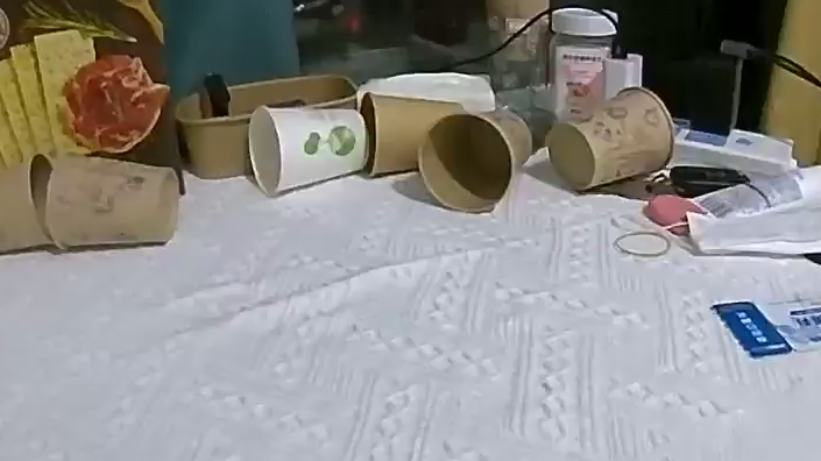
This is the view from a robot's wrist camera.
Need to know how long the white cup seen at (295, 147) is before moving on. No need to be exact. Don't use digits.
Ninety-nine millimetres
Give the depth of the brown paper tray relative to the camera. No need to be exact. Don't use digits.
Six hundred millimetres
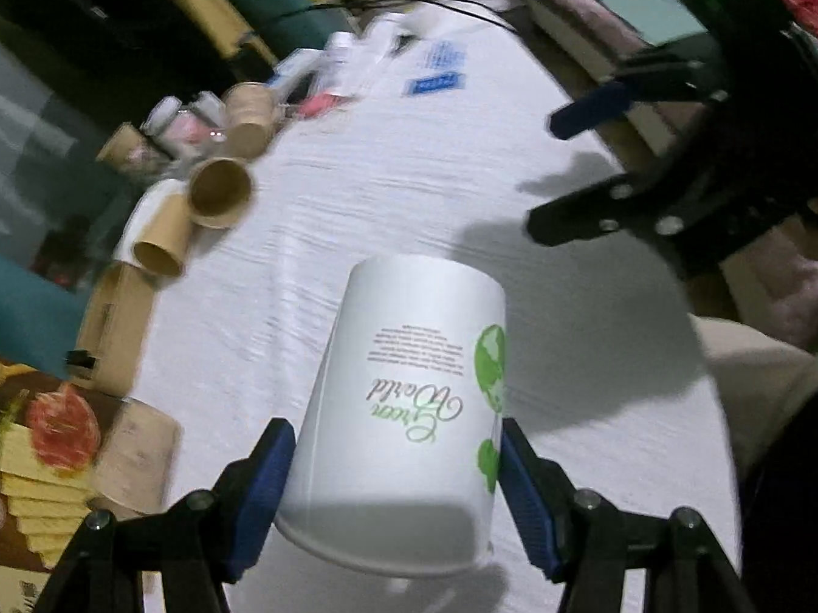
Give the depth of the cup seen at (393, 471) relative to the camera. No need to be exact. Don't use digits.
Eighty-two millimetres
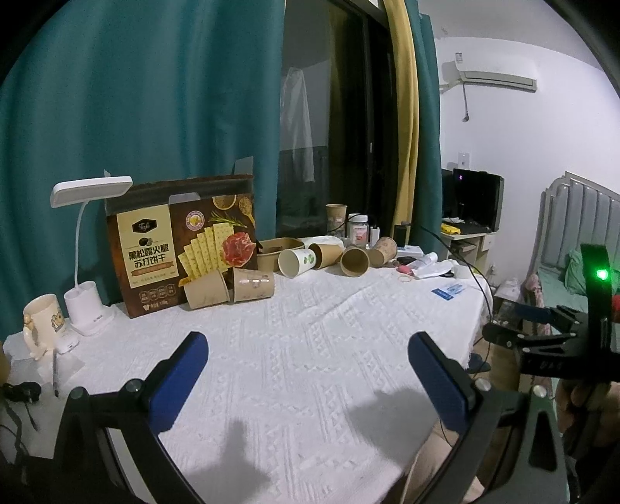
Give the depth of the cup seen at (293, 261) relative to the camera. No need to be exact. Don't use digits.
Five hundred eighty-eight millimetres
